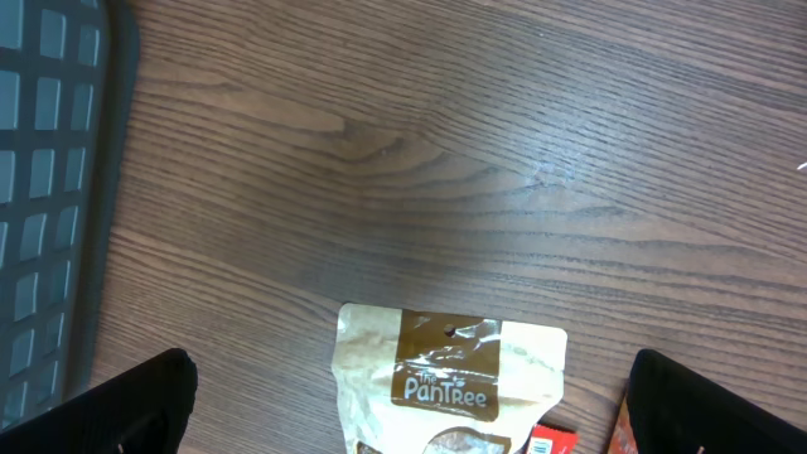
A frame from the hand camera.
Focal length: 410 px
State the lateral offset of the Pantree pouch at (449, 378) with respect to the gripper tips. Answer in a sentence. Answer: That's 3.0cm right.
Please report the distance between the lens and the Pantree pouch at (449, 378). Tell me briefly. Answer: Approximately 27.1cm.
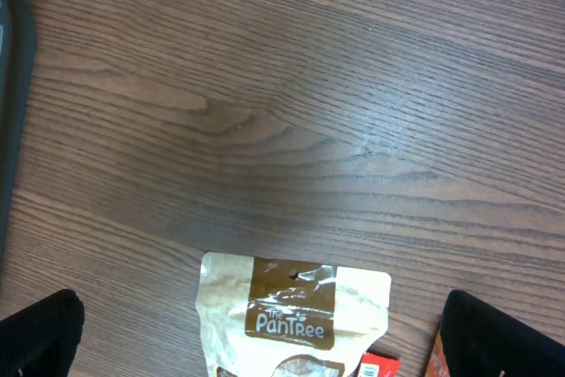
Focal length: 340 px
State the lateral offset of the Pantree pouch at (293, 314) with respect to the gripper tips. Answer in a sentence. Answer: That's 3.0cm right.
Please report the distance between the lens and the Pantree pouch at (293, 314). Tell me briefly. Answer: Approximately 27.1cm.
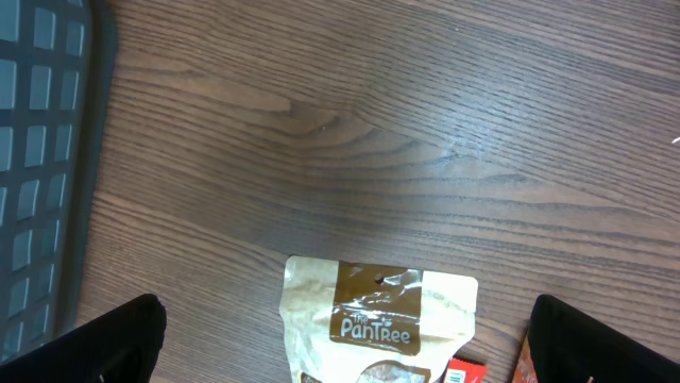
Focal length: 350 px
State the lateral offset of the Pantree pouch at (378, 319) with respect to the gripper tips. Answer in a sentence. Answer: That's 3.0cm right.
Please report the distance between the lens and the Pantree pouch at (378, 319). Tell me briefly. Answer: Approximately 27.1cm.
